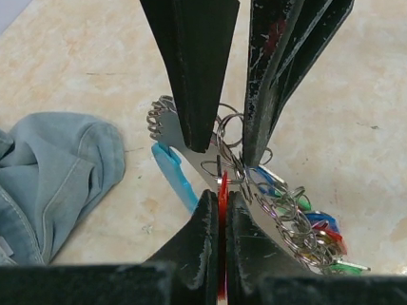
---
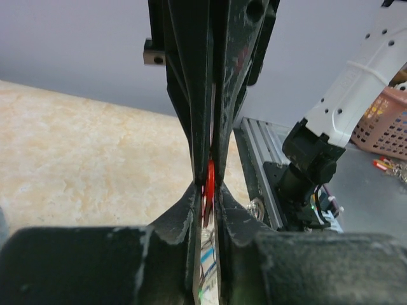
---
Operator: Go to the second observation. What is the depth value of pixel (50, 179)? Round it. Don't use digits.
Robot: fifteen inches
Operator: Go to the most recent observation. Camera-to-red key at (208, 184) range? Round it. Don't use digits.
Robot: five inches
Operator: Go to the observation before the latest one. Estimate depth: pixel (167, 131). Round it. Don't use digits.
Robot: seven inches
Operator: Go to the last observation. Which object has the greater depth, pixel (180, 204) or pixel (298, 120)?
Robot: pixel (298, 120)
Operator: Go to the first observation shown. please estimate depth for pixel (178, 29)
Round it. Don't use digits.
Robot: five inches
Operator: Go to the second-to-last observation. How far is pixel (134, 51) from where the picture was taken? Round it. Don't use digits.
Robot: twenty-one inches
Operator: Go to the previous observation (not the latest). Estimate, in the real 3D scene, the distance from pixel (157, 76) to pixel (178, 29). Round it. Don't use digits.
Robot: fifteen inches
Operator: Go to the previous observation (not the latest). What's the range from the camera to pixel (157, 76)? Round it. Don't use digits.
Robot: nineteen inches
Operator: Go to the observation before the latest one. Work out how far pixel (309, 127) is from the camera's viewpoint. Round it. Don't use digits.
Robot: fifteen inches
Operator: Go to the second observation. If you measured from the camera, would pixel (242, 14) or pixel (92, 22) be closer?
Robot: pixel (242, 14)
